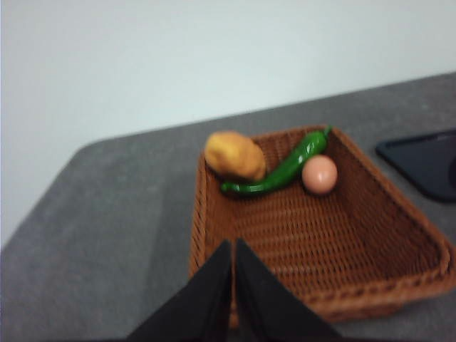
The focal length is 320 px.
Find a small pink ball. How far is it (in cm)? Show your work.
Location: (320, 174)
Opposite edges: (319, 154), (319, 194)
Span in the image = 194 - 154 = 40 px
Physical span ≈ 5.1 cm
Distance from the camera = focal length × physical span / span in the image = 320 × 5.1 / 40 = 40.8 cm
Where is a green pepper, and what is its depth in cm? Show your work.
Location: (281, 167)
Opposite edges: (238, 194), (326, 142)
Span in the image = √((326 - 238)² + (194 - 142)²) = 102 px
Physical span ≈ 13.6 cm
Distance from the camera = focal length × physical span / span in the image = 320 × 13.6 / 102 = 42.7 cm
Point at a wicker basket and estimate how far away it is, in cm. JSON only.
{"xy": [356, 243], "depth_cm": 32.6}
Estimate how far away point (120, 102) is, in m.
0.688
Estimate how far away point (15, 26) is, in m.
0.599
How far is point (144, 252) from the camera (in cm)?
37.7
